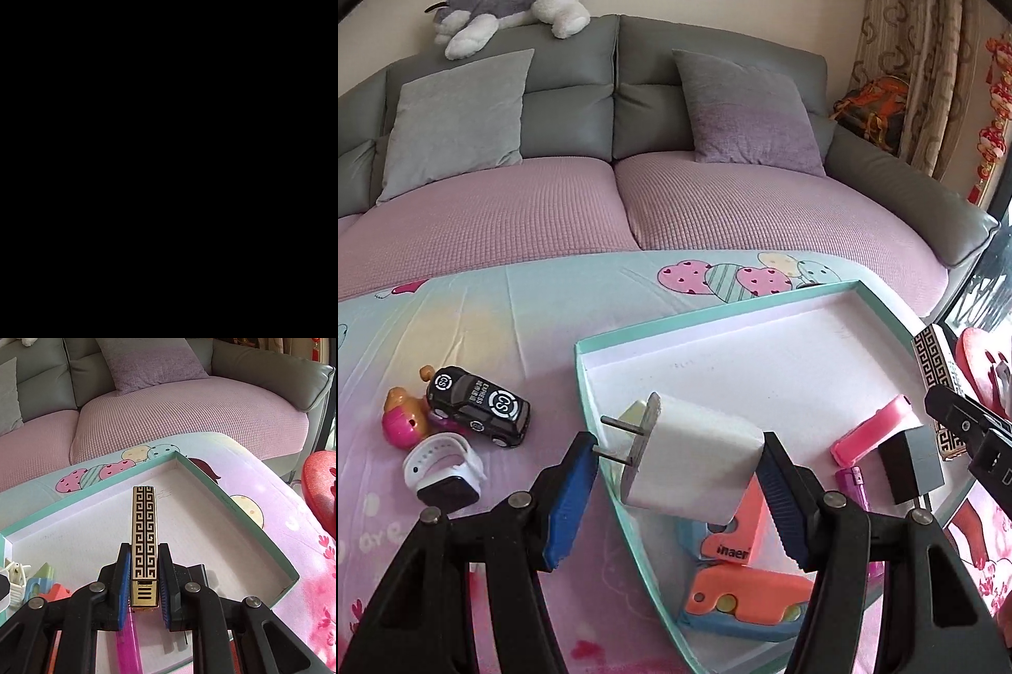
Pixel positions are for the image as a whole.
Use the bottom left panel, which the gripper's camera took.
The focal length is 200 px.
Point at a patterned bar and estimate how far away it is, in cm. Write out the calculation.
Position in the image: (145, 527)
Opposite edges: (132, 547), (157, 547)
Size in pixels = 157 - 132 = 25 px
Actual size ≈ 1.5 cm
Distance = focal length · actual size / size in pixels = 200 · 1.5 / 25 = 12.0 cm
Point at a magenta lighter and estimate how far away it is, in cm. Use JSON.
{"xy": [128, 654], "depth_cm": 13.3}
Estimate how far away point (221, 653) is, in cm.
4.2
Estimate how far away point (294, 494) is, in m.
0.230
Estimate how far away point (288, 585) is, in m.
0.140
